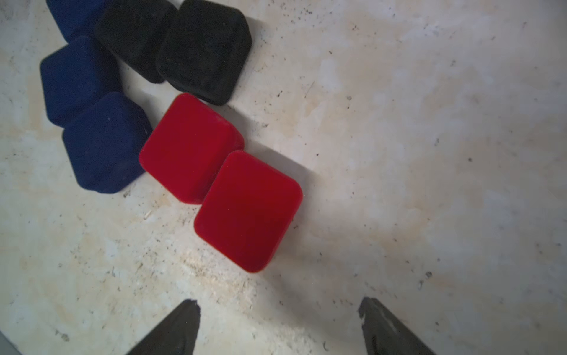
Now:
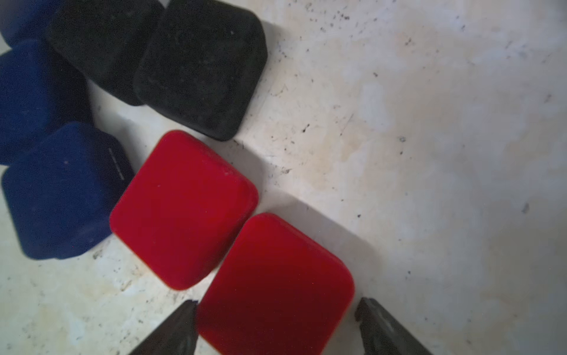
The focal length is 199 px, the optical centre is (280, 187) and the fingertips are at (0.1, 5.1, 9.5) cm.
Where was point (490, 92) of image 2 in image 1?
[412, 60]
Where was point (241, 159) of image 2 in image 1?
[232, 117]
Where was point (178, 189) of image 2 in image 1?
[186, 133]
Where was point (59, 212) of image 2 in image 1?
[104, 154]
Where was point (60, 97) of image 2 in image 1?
[103, 76]
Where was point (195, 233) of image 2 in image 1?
[198, 162]
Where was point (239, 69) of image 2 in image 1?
[229, 49]
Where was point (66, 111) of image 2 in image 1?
[107, 86]
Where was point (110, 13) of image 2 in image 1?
[139, 14]
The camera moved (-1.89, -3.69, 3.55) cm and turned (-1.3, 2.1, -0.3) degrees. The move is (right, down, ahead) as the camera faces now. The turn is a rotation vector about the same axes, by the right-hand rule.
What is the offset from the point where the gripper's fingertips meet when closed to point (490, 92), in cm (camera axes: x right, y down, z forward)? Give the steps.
Match in image 1: (412, 60)
Lens distortion: small
Without the rotation = (412, 60) rotated by (1.3, -2.1, 0.3) degrees = (404, 57)
Disparity in x = 404 - 490 = -86 px
Pixels from centre = 404 - 280 = 124 px
Depth = (focal length * move right - pixels from centre * move ahead) / disparity = (199 * (-1.89) - 124 * 3.55) / (-86) = (-376.11 - 440.2) / (-86) = -816.31 / (-86) = 9.5 cm
Right of the camera ≈ 10.1 cm
Down from the camera ≈ -4.3 cm
From the fingertips = (right, down, depth) - fingertips = (10.1, -4.3, 9.5) - (0.1, 5.1, 9.5) = (10.0, -9.4, 0.0) cm
Between the fingers? no
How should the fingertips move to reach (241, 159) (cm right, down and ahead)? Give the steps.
Match in image 1: (232, 117)
Lens distortion: small, but non-square pixels can throw off triangulation
Depth ≈ 11.0 cm
Right of the camera = (x - centre x) * depth / focal length = (241 - 280) * 11.0 / 199 = -2.2 cm
Down from the camera = (y - centre y) * depth / focal length = (159 - 187) * 11.0 / 199 = -1.5 cm
From the fingertips = (right, down, depth) - fingertips = (-2.2, -1.5, 11.0) - (0.1, 5.1, 9.5) = (-2.3, -6.6, 1.5) cm
Between the fingers? no
